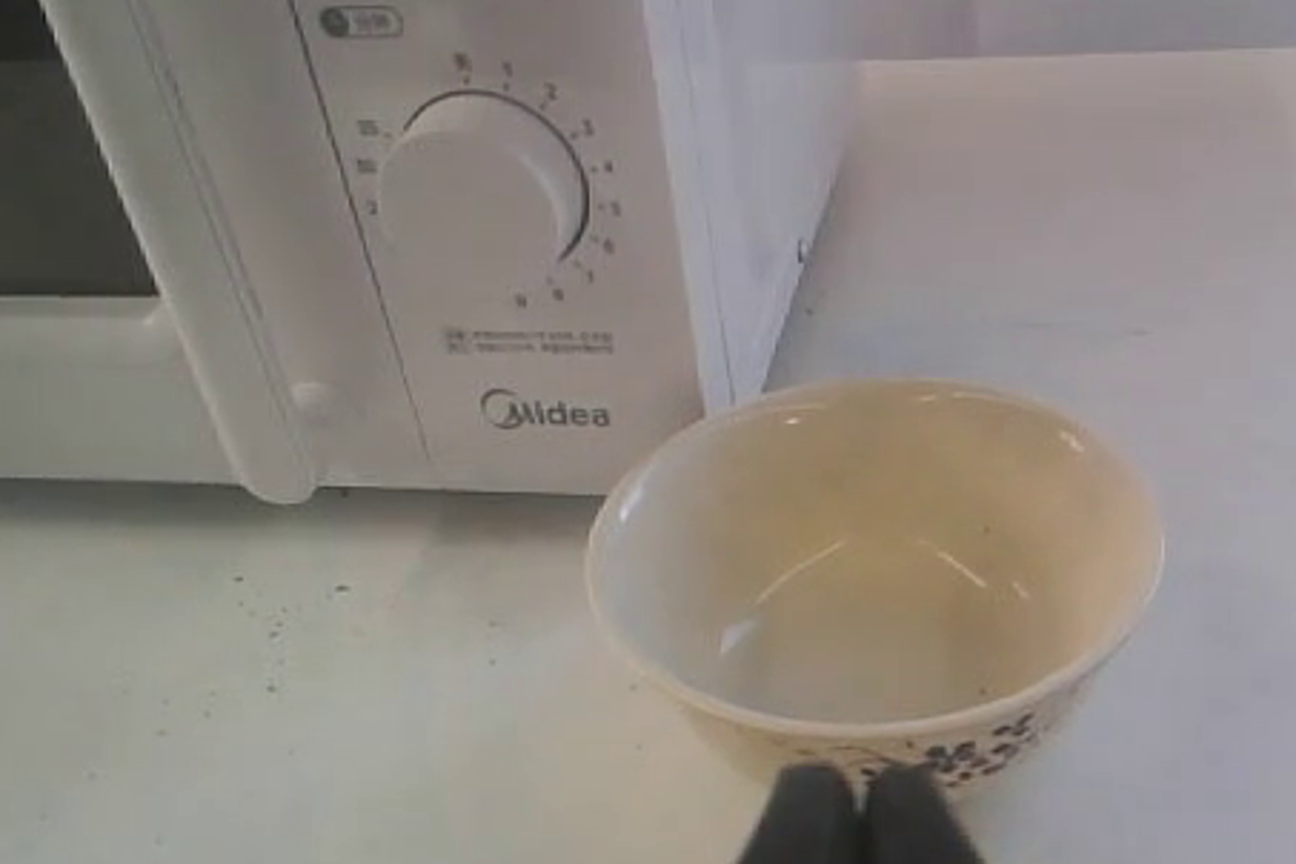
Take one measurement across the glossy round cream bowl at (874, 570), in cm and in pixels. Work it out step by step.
True size ≈ 12.2 cm
Edges: (588, 549), (1149, 603)
Size in pixels = √((1149 − 588)² + (603 − 549)²) = 564 px
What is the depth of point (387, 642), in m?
0.388
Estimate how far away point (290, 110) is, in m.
0.330
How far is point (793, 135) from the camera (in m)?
0.489
